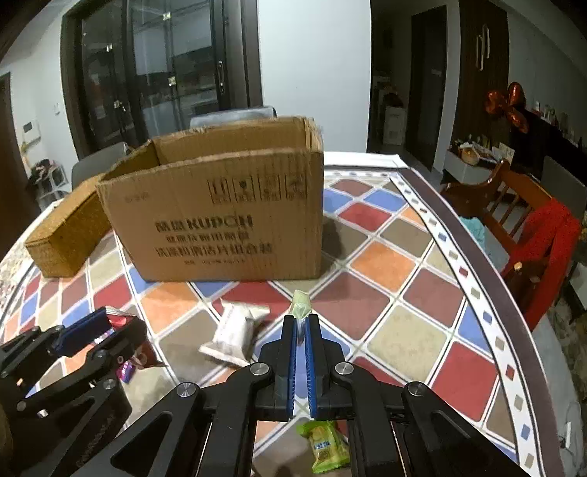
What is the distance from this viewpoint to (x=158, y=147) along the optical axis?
0.974 feet

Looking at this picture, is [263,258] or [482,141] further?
[482,141]

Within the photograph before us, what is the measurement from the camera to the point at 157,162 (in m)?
0.310

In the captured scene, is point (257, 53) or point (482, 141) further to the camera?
point (482, 141)

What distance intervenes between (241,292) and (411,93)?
3.466 m

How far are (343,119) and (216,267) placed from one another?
49.28 inches

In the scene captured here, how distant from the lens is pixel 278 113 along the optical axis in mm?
1211

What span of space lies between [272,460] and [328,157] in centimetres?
60.7

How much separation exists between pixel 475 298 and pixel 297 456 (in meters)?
0.260

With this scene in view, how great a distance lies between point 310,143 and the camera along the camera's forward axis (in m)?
0.270

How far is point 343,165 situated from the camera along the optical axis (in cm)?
54.8

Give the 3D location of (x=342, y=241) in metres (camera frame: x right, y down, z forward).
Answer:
(0.066, 0.003, 0.321)

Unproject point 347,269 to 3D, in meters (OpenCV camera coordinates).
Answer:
(0.064, 0.037, 0.280)

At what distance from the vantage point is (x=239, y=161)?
0.578 feet

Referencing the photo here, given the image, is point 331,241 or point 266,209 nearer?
point 266,209

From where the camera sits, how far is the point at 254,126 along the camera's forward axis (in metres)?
0.290

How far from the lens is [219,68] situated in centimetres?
110.5

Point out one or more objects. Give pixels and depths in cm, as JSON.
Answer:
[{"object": "green packet", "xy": [326, 446], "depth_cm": 12.1}, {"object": "pale green sweet", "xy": [301, 305], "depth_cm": 12.5}]
